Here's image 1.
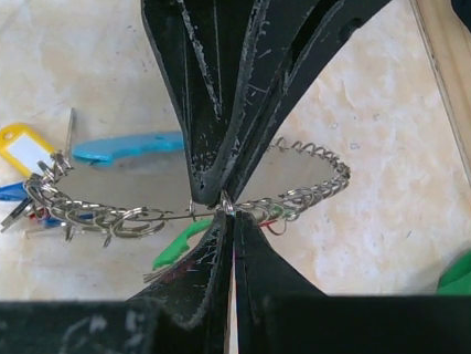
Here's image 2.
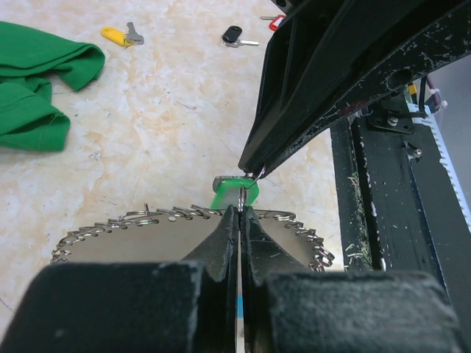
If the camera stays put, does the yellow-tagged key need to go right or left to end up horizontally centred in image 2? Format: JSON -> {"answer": "right"}
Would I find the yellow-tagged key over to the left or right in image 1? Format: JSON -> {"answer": "left"}
